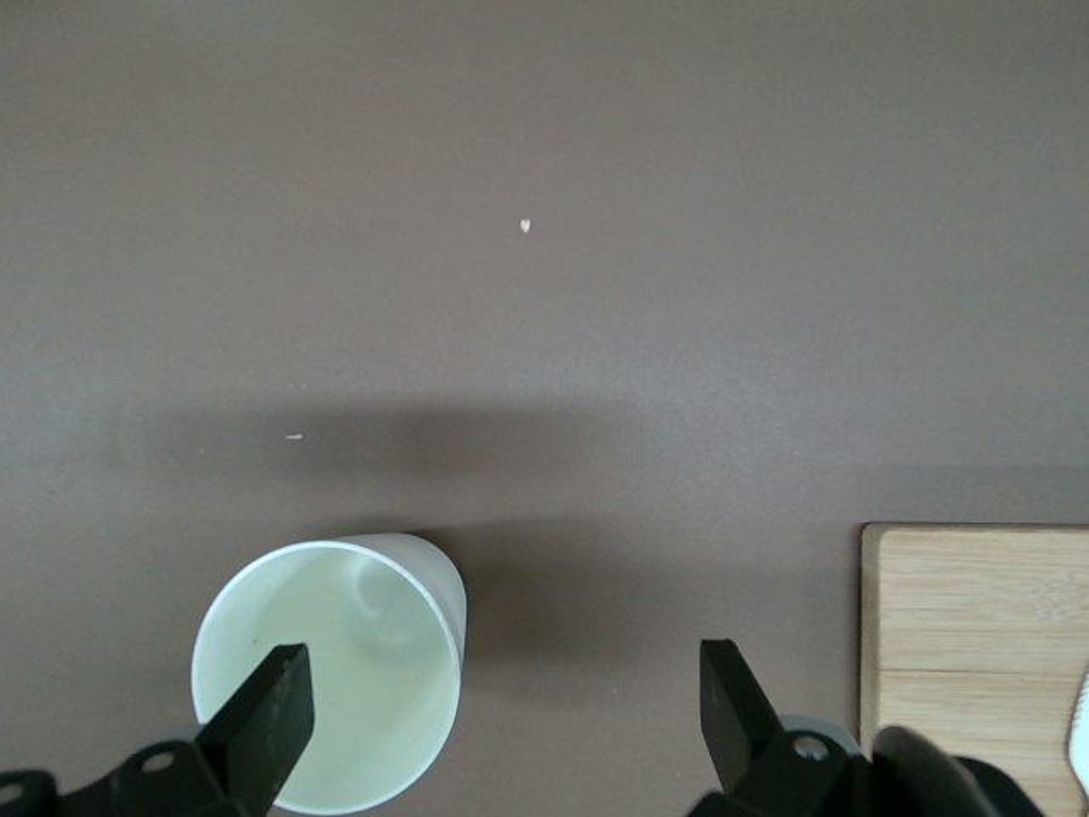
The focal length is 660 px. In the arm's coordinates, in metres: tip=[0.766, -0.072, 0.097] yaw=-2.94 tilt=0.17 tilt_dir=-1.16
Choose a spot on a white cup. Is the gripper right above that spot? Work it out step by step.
White cup: at (376, 603)
Spot straight below the gripper: (528, 571)
Offset right in the image ~ -0.062 m
Offset up in the image ~ -0.013 m
Image right, in the arm's axes = (cos(yaw), sin(yaw)) = (cos(-2.94), sin(-2.94)) = (-0.980, -0.200)
Image up, in the arm's axes = (-sin(yaw), cos(yaw)) = (0.200, -0.980)
Move = offset right * image right + offset up * image up = -0.062 * (-0.980, -0.200) + (-0.013) * (0.200, -0.980) = (0.058, 0.025) m
Goal = tip + move = (0.766, -0.072) + (0.058, 0.025) = (0.824, -0.047) m
Length of the move = sqrt(0.058**2 + 0.025**2) = 0.063 m
Lined up (within 0.02 m)? 0.063 >= 0.02, so no
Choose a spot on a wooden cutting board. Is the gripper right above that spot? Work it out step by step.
Wooden cutting board: at (974, 608)
Spot straight below the gripper: (528, 571)
Offset right in the image ~ 0.168 m
Offset up in the image ~ -0.013 m
Image right, in the arm's axes = (cos(yaw), sin(yaw)) = (cos(-2.94), sin(-2.94)) = (-0.980, -0.200)
Image up, in the arm's axes = (-sin(yaw), cos(yaw)) = (0.200, -0.980)
Move = offset right * image right + offset up * image up = 0.168 * (-0.980, -0.200) + (-0.013) * (0.200, -0.980) = (-0.167, -0.021) m
Goal = tip + move = (0.766, -0.072) + (-0.167, -0.021) = (0.599, -0.093) m
Length of the move = sqrt((-0.167)**2 + (-0.021)**2) = 0.168 m
Lined up (within 0.02 m)? 0.168 >= 0.02, so no
